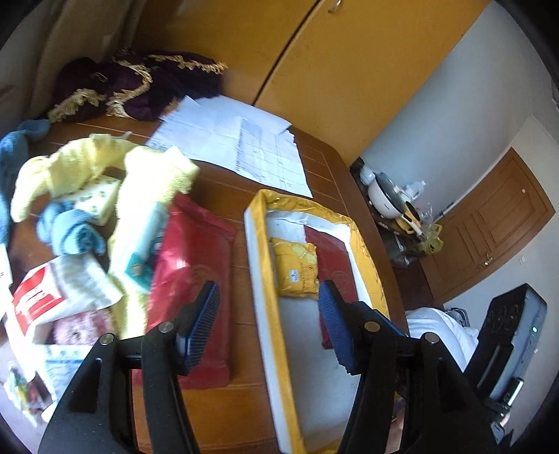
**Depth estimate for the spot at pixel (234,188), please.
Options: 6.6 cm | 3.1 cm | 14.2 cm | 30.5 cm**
30.5 cm

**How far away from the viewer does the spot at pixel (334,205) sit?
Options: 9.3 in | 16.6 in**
16.6 in

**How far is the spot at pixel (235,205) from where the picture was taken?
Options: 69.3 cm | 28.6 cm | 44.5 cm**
28.6 cm

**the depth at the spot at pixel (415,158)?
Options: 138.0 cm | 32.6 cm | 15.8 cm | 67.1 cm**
138.0 cm

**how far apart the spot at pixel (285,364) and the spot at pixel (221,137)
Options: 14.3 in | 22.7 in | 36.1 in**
14.3 in

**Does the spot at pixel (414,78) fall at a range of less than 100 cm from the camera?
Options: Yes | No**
Yes

